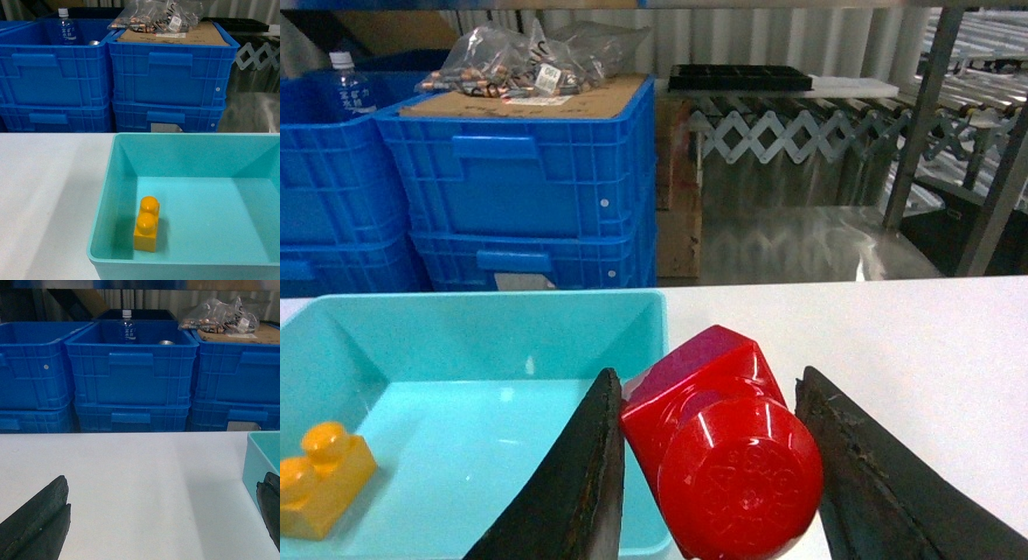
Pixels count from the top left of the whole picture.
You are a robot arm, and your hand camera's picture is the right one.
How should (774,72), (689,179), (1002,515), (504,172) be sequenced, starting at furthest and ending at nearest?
(774,72)
(689,179)
(504,172)
(1002,515)

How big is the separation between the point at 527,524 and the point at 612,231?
0.589 metres

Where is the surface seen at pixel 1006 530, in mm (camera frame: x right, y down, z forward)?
(48, 33, 65)

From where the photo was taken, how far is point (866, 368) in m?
0.504

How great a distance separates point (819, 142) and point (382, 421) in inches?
56.46

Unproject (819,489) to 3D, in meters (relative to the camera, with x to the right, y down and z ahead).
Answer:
(0.025, 0.031, 0.074)

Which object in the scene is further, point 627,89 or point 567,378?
point 627,89

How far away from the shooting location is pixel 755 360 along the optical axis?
0.092m

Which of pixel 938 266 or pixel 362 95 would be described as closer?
pixel 362 95

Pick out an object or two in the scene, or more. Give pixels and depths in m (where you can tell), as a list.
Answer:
- red block [730, 456]: 0.072 m
- shelf [922, 117]: 1.210 m
- blue box [492, 306]

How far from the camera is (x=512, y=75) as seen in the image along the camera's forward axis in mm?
752

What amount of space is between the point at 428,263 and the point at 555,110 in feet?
0.949

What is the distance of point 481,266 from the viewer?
2.177 feet

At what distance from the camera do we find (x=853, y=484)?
7.9 centimetres

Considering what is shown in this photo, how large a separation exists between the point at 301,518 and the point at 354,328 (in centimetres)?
17.7

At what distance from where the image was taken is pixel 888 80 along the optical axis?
201.2 cm

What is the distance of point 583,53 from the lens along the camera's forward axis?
804 mm

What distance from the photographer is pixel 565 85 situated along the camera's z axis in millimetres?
763
